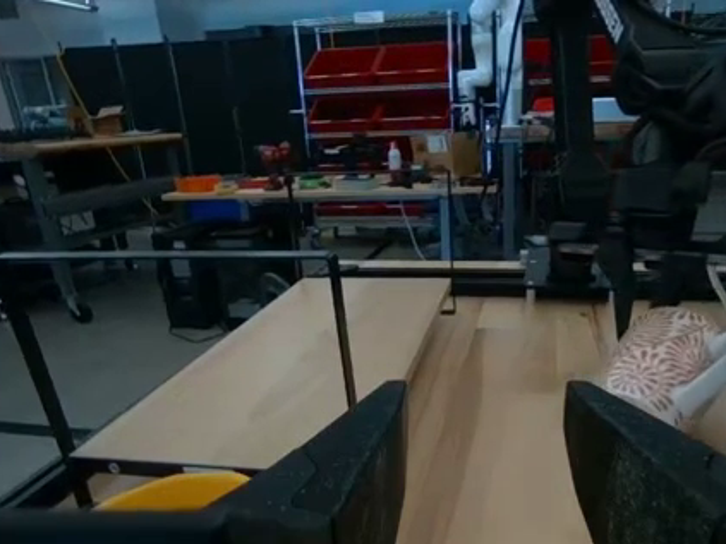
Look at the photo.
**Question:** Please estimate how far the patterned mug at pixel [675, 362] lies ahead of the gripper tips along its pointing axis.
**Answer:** 24.7 centimetres

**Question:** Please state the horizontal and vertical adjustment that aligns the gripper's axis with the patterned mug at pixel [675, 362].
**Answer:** right: 14.5 centimetres, down: 10.4 centimetres

